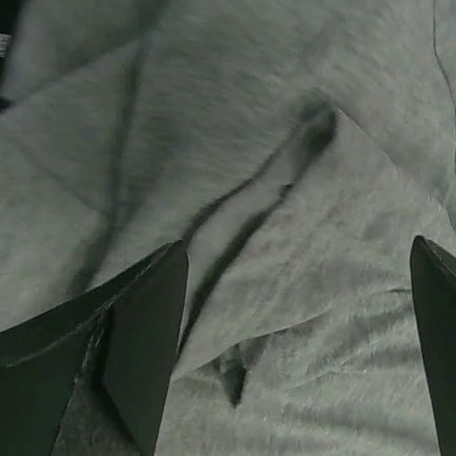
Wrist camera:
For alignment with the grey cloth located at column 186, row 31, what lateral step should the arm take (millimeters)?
Left by 39mm
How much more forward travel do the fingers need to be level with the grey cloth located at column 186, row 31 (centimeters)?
7.7cm
